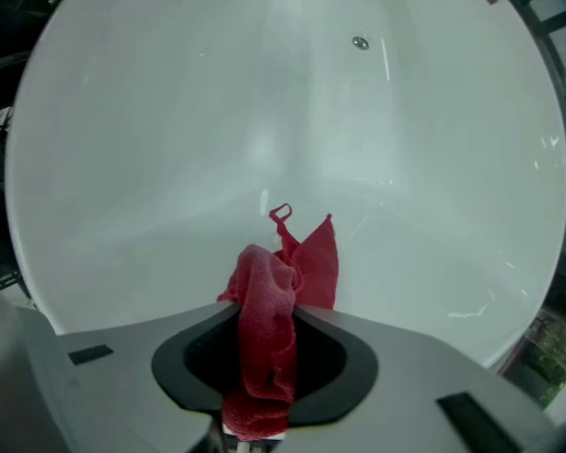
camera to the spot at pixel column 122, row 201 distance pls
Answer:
Close to 9.6 inches.
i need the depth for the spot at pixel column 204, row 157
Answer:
Roughly 13.2 inches from the viewpoint.
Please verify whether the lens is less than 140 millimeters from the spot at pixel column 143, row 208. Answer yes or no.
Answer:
No.
